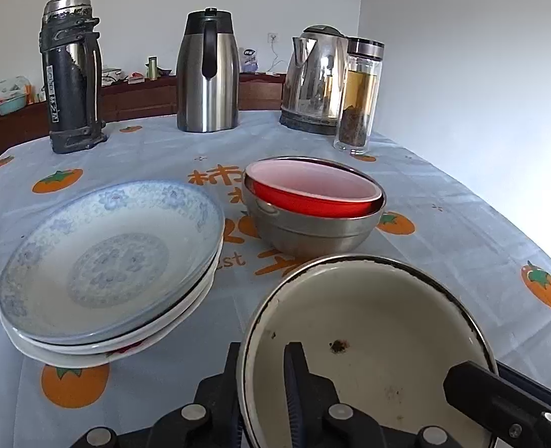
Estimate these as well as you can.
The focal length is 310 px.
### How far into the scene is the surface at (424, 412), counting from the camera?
10.7cm or so.

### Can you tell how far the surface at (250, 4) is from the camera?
Somewhere near 212.2cm.

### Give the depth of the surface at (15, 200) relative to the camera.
The surface at (15, 200) sits about 34.4cm away.

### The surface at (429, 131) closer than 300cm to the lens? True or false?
True

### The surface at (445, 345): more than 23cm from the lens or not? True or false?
False

